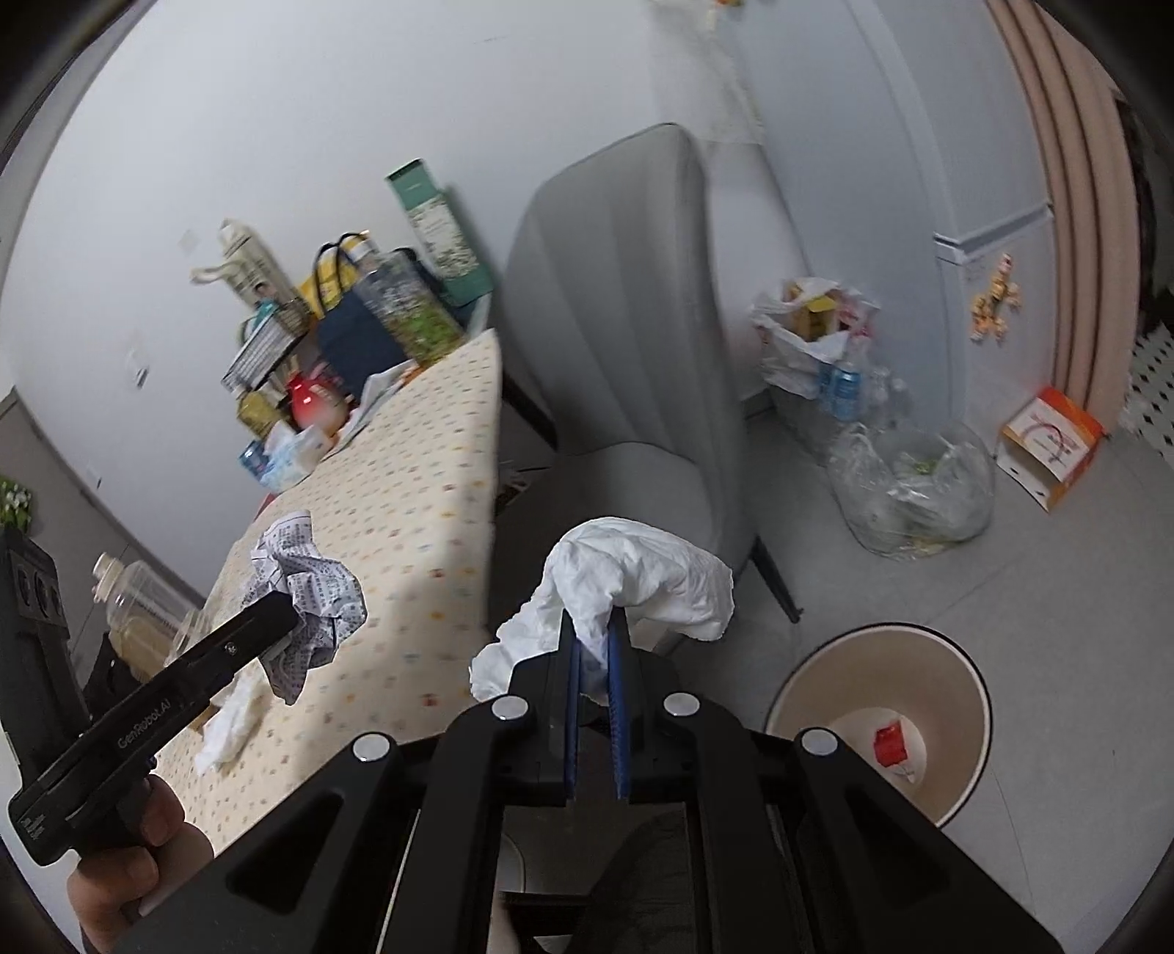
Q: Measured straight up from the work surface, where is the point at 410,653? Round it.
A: 0 cm.
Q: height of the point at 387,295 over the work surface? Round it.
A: 14 cm.
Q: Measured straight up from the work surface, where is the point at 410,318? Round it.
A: 9 cm.
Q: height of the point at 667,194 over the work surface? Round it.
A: 8 cm.
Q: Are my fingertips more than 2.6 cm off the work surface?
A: Yes.
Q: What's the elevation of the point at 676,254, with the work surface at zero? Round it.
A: 4 cm.
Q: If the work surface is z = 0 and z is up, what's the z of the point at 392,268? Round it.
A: 17 cm.
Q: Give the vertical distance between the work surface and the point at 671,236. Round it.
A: 5 cm.
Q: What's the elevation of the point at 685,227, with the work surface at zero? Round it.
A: 5 cm.
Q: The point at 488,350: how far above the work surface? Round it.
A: 0 cm.
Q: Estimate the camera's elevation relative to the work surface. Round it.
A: 15 cm.
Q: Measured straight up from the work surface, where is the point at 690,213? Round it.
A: 6 cm.
